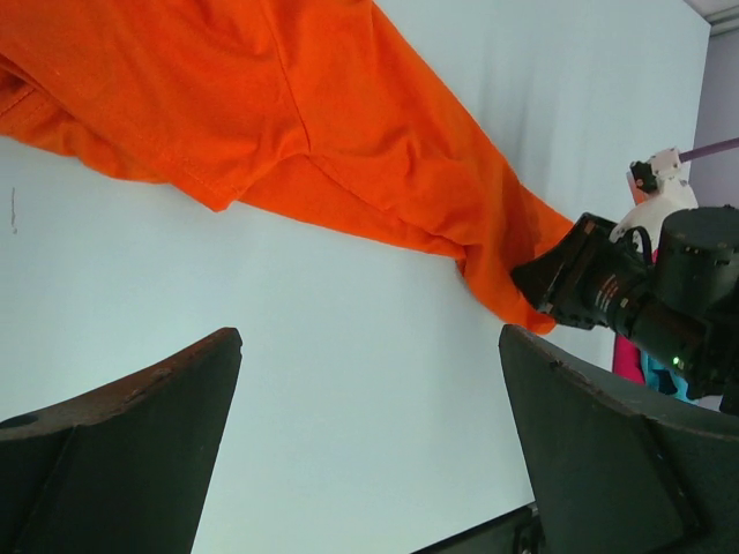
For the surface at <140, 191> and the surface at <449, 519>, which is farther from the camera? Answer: The surface at <449, 519>.
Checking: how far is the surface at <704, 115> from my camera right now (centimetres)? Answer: About 73.9 cm.
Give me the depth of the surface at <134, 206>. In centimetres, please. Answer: About 27.7 cm.
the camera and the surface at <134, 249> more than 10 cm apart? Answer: Yes.
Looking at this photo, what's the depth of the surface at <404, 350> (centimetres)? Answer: About 41.4 cm.
